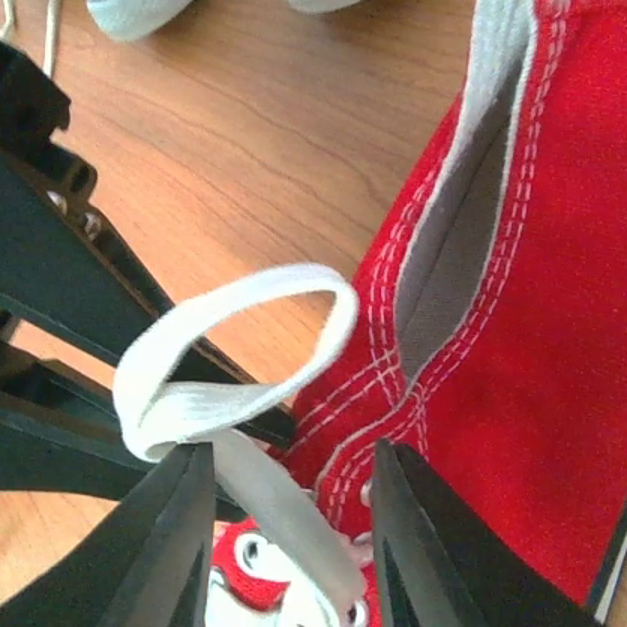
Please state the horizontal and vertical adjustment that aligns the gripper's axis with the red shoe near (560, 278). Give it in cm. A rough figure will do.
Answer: right by 5 centimetres, then up by 2 centimetres
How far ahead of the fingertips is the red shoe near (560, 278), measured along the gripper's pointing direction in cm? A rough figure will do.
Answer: ~3 centimetres
